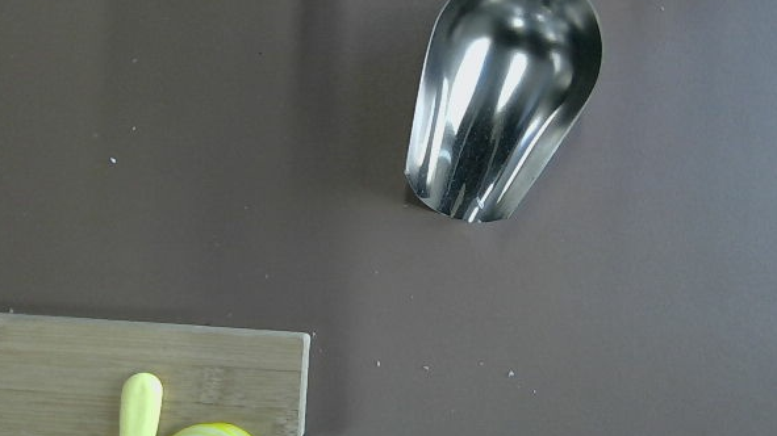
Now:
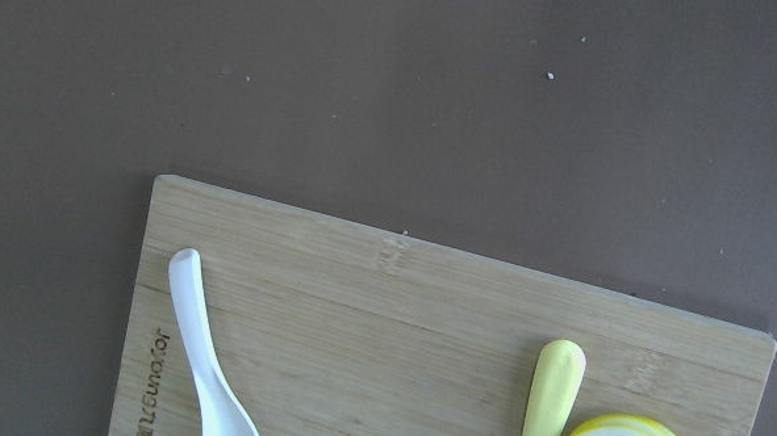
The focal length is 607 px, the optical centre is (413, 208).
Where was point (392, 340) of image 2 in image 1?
[1, 408]
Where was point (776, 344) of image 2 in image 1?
[308, 338]
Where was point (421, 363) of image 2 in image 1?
[29, 422]
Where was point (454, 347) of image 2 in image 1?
[55, 401]
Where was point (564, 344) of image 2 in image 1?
[140, 377]
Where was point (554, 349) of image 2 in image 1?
[131, 383]
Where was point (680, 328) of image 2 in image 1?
[233, 343]
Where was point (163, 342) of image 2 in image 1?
out of view
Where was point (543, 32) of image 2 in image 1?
[101, 127]
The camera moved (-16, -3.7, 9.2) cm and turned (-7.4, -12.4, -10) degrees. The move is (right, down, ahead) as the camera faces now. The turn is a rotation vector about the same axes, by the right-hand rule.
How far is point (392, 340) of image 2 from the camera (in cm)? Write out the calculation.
Same point in image 1: (1, 408)
Lens distortion: small
Corrected for the turn = (1, 408) rotated by (7.4, 12.4, 10) degrees = (160, 254)
Shift in x = 160 - 392 = -232 px
Pixels from centre = 160 - 413 = -253 px
Depth = (focal length × move right - pixels from centre × move ahead) / shift = (607 × (-16) - (-253) × 9.2) / (-232) = (-9712 - (-2327.6)) / (-232) = -7384.4 / (-232) = 31.8 cm
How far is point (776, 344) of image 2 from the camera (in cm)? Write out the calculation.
Same point in image 1: (308, 338)
Lens distortion: small
Corrected for the turn = (308, 338) rotated by (7.4, 12.4, 10) degrees = (427, 248)
Shift in x = 427 - 776 = -349 px
Pixels from centre = 427 - 413 = 14 px
Depth = (focal length × move right - pixels from centre × move ahead) / shift = (607 × (-16) - 14 × 9.2) / (-349) = (-9712 - 128.8) / (-349) = -9840.8 / (-349) = 28.2 cm
